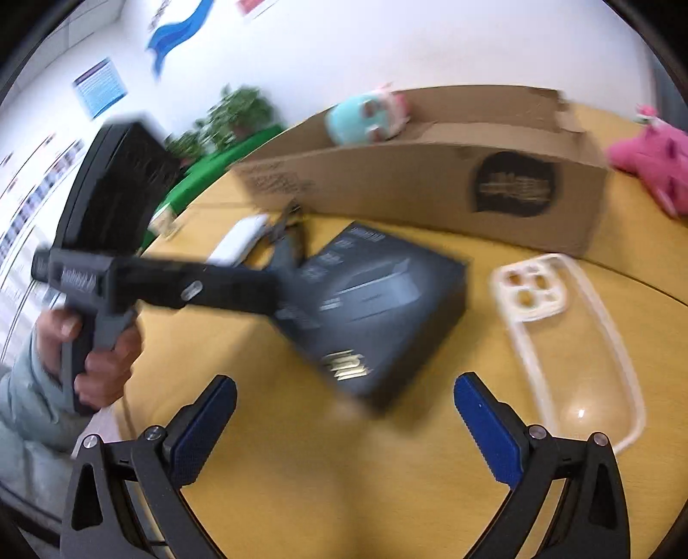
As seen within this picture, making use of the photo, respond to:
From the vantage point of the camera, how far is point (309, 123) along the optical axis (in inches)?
16.09

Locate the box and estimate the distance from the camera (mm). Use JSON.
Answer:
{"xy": [374, 305], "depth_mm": 144}

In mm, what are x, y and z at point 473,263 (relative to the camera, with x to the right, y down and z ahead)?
(96, -22, 180)

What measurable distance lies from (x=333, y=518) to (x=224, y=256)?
0.289m

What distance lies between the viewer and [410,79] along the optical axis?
0.636 m

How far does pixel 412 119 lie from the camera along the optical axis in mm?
403

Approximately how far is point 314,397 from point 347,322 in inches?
2.35

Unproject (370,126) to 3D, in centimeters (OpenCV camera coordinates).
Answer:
(4.1, -25.9, 34.9)

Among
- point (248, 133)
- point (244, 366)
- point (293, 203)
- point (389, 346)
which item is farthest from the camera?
point (248, 133)

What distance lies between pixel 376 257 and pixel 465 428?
0.115 m

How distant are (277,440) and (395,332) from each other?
0.106 m

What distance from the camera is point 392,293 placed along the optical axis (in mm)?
145

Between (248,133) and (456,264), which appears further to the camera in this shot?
(248,133)

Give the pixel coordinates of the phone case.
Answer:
[568, 340]

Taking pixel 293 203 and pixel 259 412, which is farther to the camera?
pixel 293 203

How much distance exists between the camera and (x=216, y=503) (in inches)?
5.05

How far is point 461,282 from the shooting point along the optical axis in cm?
13.8

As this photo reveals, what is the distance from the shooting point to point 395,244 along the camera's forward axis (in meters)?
0.168

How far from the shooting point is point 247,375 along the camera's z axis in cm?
19.5
